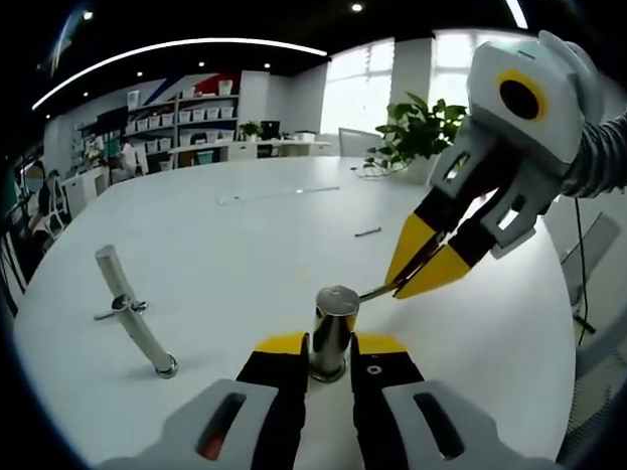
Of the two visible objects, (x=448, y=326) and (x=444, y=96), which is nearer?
(x=448, y=326)

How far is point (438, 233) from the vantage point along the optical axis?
0.368ft

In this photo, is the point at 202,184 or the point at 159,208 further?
the point at 202,184

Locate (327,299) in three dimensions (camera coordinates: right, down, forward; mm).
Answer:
(6, 30, 96)

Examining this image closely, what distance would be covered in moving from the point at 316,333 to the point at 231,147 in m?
2.820

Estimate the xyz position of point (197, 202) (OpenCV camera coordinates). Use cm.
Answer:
(-23.2, -6.5, 37.9)

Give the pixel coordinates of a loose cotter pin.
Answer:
(367, 231)

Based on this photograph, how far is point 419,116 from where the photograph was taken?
2.109 feet

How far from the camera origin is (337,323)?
0.293 feet

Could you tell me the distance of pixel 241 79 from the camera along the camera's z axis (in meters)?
3.981

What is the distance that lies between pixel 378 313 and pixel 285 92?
595.8cm

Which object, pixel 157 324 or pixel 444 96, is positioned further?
pixel 444 96

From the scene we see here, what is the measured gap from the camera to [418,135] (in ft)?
2.053

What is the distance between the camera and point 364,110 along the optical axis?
3015mm

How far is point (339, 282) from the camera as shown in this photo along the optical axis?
0.201m

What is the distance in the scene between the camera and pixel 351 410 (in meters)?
0.092

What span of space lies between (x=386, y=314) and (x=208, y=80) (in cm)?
582.8

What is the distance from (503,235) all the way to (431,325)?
0.104 metres
